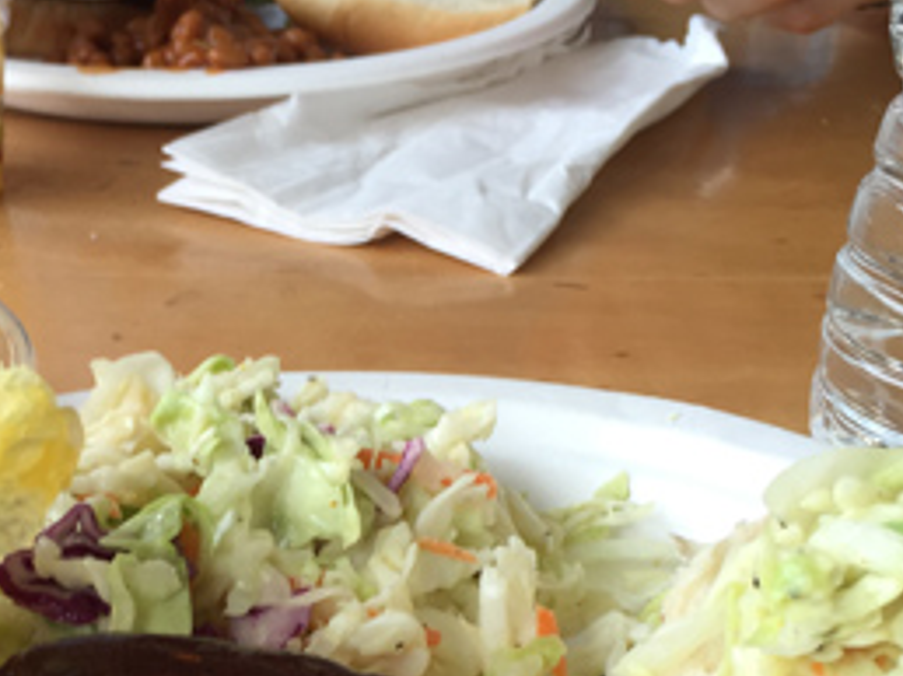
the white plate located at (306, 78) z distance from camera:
675 mm
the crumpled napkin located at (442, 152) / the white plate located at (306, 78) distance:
50 mm
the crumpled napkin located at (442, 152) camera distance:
659 mm
